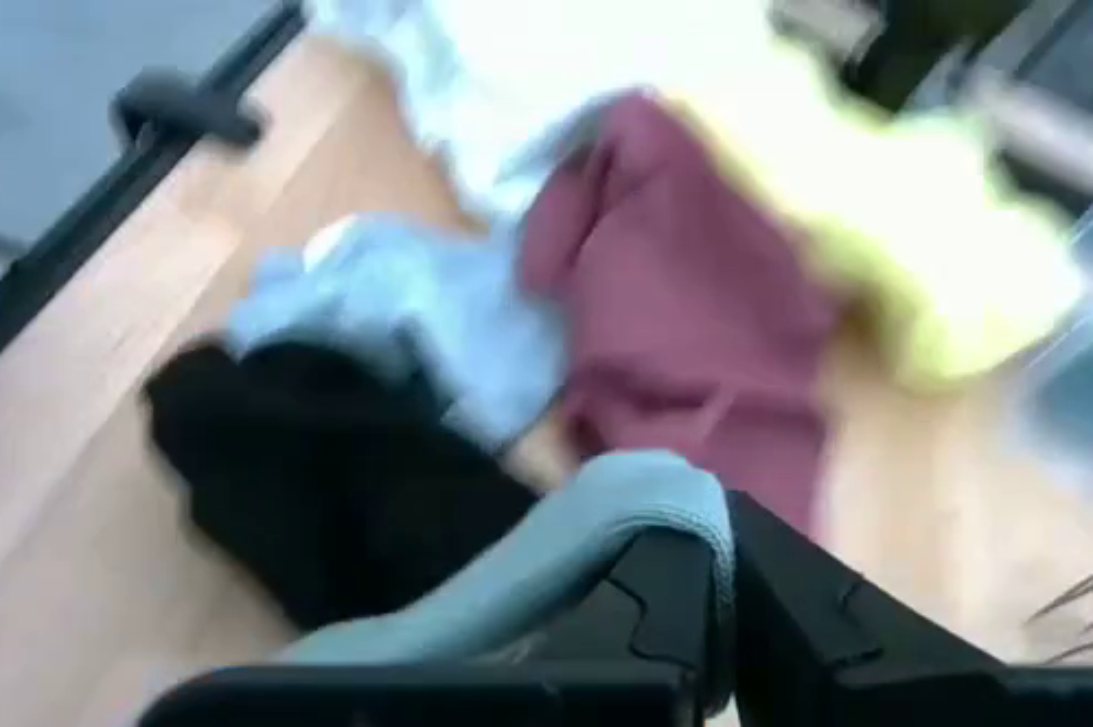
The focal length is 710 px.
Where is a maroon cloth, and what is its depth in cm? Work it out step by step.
Position in the image: (699, 314)
Opposite edges: (544, 191), (814, 487)
Size in pixels = √((814 − 544)² + (487 − 191)²) = 401 px
Actual size ≈ 19.7 cm
Depth = focal length × actual size ÷ size in pixels = 710 × 19.7 ÷ 401 = 34.9 cm
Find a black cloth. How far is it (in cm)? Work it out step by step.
Position in the image: (349, 495)
Opposite edges: (227, 550), (414, 374)
Size in pixels = √((414 − 227)² + (550 − 374)²) = 257 px
Actual size ≈ 8.3 cm
Depth = focal length × actual size ÷ size in pixels = 710 × 8.3 ÷ 257 = 22.9 cm
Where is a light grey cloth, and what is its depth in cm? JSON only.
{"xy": [636, 491], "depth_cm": 9.3}
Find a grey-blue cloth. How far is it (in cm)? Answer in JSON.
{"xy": [397, 292], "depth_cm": 27.7}
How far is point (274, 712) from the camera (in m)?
0.04
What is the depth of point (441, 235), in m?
0.36
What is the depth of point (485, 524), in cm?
23.1
